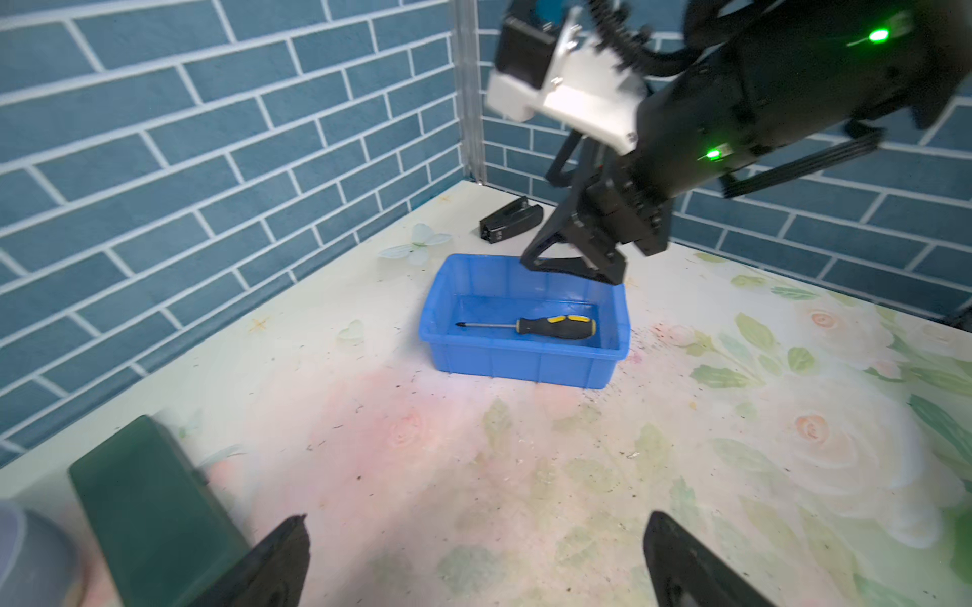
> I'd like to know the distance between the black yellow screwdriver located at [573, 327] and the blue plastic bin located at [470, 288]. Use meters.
0.141
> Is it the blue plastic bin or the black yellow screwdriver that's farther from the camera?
blue plastic bin
